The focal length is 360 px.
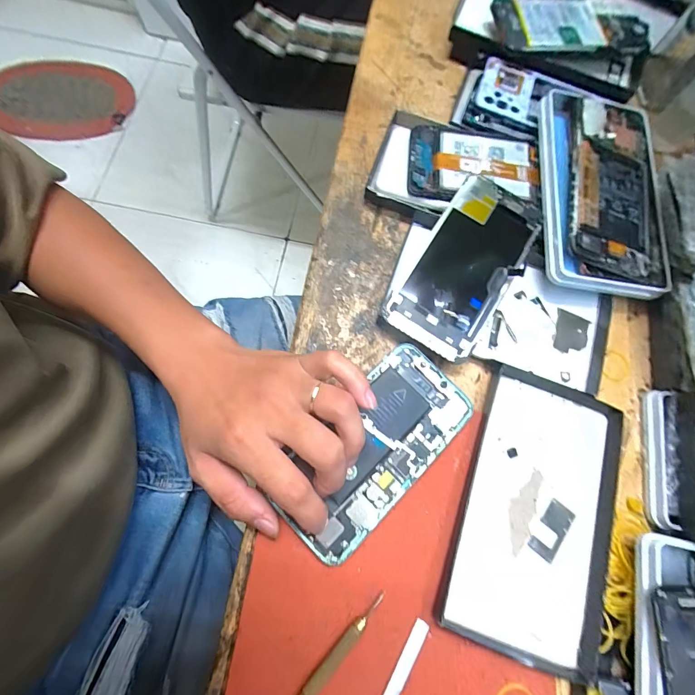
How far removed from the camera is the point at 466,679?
8.80 inches

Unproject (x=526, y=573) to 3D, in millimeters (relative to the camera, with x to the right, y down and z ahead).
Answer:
(119, 151, 239)

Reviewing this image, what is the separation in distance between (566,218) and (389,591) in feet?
0.976

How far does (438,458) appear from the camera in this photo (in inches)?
10.05

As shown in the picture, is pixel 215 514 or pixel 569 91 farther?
pixel 215 514

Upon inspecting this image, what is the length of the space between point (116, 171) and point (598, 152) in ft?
4.213

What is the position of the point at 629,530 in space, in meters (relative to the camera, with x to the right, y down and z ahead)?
(0.202, 0.131, 0.257)

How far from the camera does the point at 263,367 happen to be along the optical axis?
0.793ft

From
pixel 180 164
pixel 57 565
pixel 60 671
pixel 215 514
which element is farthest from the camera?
pixel 180 164

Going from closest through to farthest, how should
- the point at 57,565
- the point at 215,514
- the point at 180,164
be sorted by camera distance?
the point at 57,565, the point at 215,514, the point at 180,164

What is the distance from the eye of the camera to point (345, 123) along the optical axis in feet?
1.091

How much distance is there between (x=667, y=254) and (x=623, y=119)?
0.125 metres

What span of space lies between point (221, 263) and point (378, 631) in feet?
3.354

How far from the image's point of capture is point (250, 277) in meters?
1.076

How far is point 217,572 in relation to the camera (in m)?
0.369

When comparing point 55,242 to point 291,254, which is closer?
point 55,242

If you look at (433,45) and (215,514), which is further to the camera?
(215,514)

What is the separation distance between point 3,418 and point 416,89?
17.06 inches

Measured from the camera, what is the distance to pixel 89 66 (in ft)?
3.302

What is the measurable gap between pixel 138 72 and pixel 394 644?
141.1 centimetres

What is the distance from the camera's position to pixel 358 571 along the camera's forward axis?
23.7 cm

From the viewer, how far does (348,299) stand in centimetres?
29.1

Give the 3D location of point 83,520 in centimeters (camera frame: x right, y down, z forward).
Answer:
(-20.6, 13.5, 27.9)
